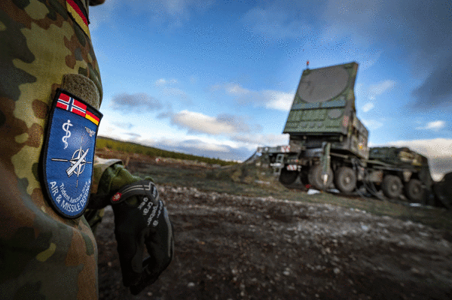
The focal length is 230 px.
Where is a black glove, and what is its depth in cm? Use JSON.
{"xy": [140, 233], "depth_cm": 37.8}
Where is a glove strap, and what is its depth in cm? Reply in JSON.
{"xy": [136, 191], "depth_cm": 38.2}
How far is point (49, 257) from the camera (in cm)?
20.6
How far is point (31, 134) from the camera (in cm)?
21.8
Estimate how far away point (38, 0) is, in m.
0.236
